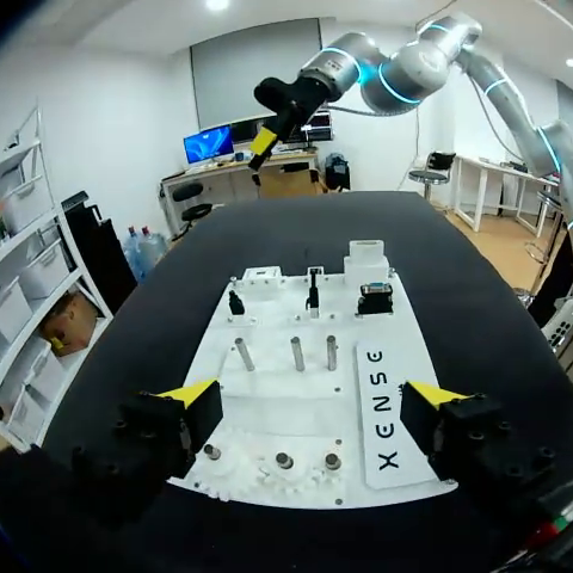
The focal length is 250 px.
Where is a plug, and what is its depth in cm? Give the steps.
Pixel: (374, 300)
Opposite edges: (359, 298), (392, 298)
Span in the image = 392 - 359 = 33 px
Real span ≈ 3.6 cm
Distance = focal length · real span / span in the image = 250 · 3.6 / 33 = 27.3 cm
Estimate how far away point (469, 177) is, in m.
2.266
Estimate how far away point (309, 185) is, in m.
1.580
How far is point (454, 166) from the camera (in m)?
2.278
